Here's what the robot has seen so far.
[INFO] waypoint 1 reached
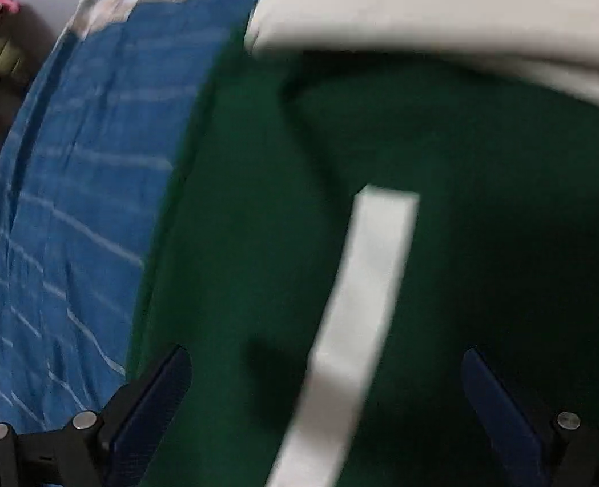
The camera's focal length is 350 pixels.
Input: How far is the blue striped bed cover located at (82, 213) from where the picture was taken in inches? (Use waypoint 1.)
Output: Estimated at 10.2 in.
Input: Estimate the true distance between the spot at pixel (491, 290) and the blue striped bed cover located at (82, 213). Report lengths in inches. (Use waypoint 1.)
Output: Around 11.9 in, point to point.
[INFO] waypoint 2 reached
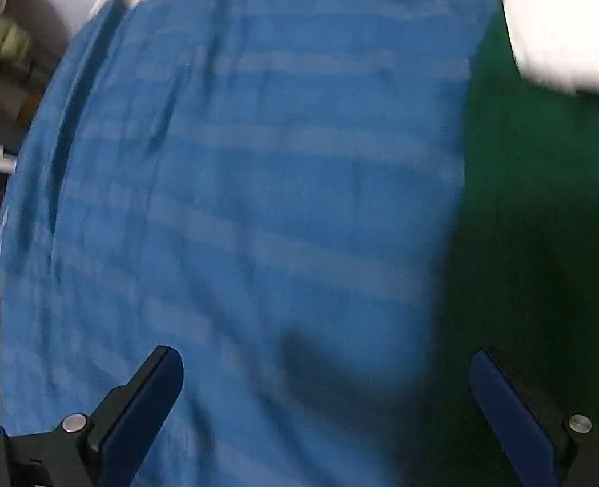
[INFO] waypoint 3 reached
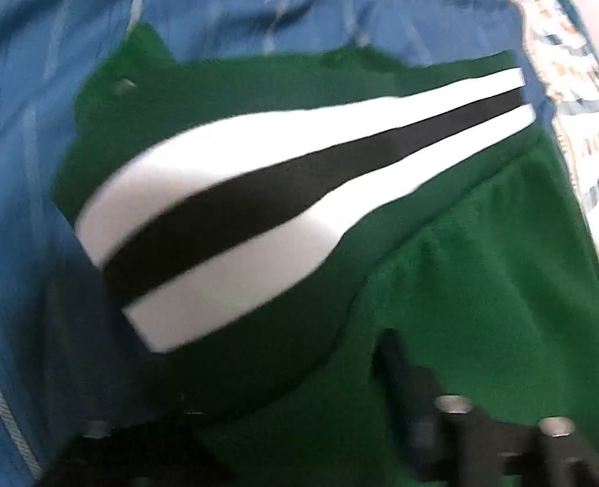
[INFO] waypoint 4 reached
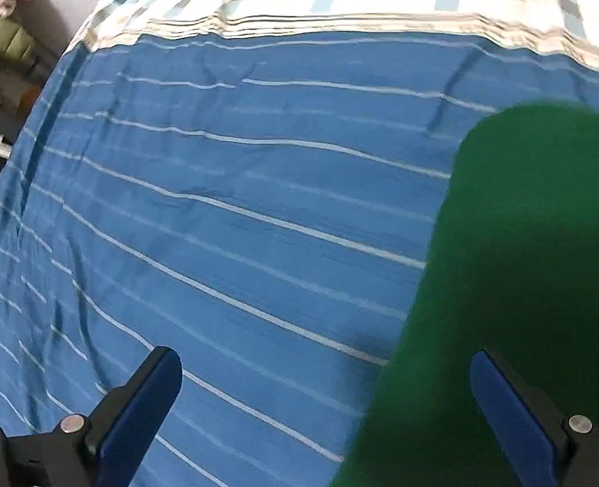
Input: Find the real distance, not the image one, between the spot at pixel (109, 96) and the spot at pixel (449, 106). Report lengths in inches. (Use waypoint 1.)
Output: Straight line: 12.7 in.
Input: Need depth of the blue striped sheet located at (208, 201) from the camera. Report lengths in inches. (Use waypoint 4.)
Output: 11.3 in, roughly.
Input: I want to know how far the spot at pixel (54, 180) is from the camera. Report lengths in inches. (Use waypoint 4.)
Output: Close to 15.9 in.
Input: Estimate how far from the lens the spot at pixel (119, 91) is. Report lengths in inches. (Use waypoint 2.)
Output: Approximately 12.3 in.
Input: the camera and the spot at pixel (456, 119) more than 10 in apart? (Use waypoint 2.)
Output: No.
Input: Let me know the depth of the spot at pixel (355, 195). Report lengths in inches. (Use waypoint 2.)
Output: Looks like 7.4 in.
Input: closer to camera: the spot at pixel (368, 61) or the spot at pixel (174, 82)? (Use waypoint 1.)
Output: I'd say the spot at pixel (368, 61).
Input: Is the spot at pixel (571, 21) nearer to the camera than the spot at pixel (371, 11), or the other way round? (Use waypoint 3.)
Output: The spot at pixel (371, 11), by the look of it.
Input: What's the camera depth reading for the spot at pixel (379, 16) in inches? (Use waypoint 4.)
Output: It's 11.7 in away.
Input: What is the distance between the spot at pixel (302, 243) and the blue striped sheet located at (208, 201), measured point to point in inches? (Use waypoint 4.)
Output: 3.9 in or so.
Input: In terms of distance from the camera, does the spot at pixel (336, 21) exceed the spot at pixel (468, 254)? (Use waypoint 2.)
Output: Yes.
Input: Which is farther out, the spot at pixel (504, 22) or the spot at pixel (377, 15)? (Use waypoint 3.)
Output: The spot at pixel (504, 22) is further.
